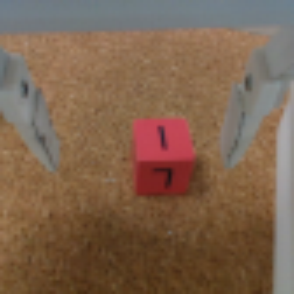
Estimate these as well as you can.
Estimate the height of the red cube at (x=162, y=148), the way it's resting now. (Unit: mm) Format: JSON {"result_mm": 37}
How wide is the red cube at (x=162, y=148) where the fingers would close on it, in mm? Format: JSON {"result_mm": 35}
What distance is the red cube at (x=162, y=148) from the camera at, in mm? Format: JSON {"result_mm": 221}
